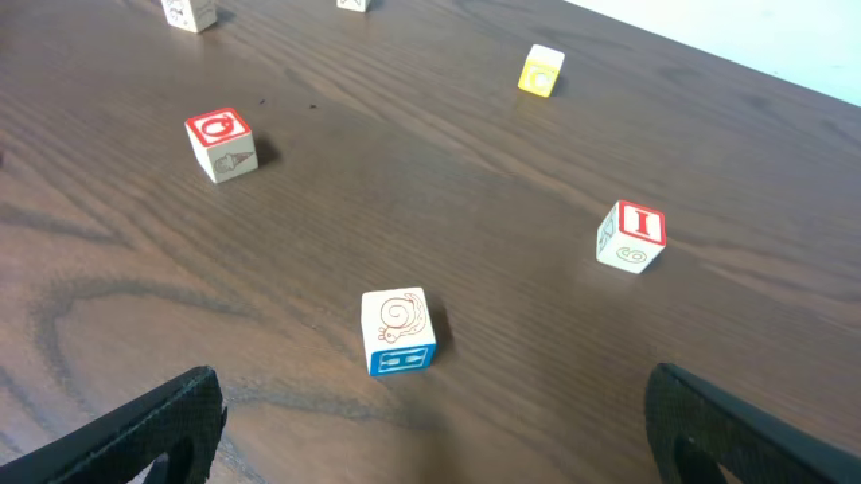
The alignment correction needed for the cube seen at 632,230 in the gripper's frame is 12.2 centimetres right and 3.2 centimetres down.
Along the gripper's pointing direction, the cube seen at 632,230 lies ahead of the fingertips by 16.8 centimetres.
